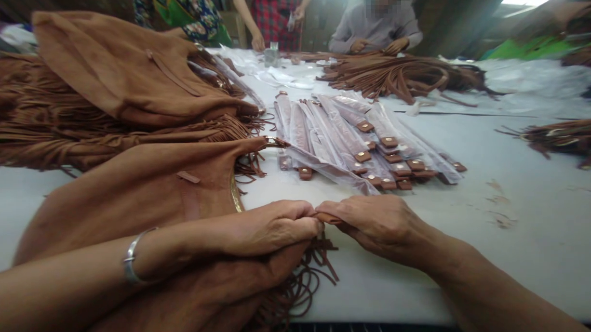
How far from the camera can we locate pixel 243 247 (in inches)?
4.87

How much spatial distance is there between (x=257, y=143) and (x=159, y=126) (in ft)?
0.569

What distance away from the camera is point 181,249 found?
12.2 centimetres

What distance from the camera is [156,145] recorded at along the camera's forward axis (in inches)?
8.58

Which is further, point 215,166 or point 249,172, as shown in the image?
point 249,172

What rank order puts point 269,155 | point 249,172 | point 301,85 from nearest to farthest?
point 249,172
point 269,155
point 301,85

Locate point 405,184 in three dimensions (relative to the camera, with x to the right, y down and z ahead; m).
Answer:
(0.191, 0.044, 0.275)

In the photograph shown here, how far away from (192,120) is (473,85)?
3.856ft

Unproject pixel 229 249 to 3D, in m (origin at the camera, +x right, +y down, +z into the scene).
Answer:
(-0.054, 0.091, 0.123)

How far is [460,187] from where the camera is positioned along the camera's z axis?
0.318 meters

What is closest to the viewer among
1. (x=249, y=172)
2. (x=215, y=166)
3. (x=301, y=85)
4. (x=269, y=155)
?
(x=215, y=166)

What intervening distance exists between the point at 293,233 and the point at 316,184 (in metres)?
0.166

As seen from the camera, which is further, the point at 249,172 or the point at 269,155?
the point at 269,155

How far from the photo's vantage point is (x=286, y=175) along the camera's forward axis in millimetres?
296

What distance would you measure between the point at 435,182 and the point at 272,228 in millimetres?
365

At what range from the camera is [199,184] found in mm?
233

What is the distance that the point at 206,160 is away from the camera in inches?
9.49

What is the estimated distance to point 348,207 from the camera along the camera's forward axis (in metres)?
0.151

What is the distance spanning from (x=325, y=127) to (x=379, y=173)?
0.175 metres

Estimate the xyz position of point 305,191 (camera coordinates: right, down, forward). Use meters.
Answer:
(0.018, 0.064, 0.287)

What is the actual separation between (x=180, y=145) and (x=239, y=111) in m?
0.215

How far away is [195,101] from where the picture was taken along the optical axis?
284 millimetres
